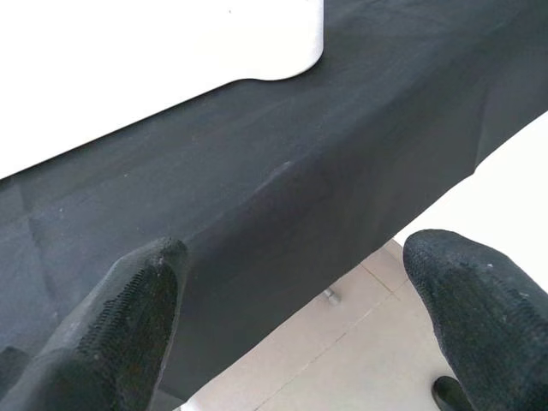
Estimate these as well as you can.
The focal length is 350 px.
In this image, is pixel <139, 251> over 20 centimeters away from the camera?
No
